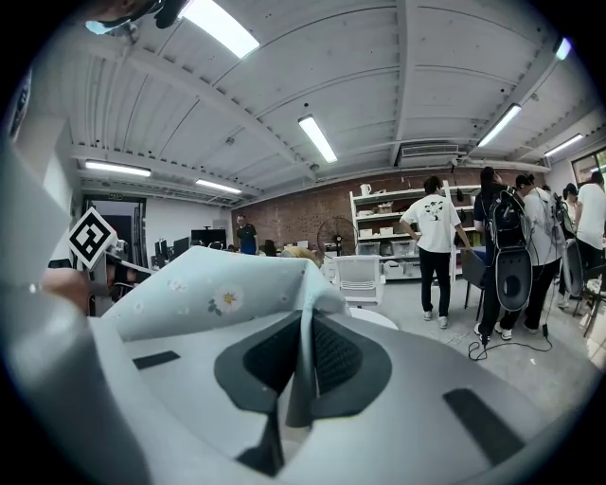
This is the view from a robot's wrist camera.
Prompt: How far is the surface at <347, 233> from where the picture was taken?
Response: 3.30 meters

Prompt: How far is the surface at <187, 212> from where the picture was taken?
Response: 3.91 meters

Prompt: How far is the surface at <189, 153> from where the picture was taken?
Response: 2.04 meters

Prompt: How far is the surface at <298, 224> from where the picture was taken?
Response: 4.17 meters

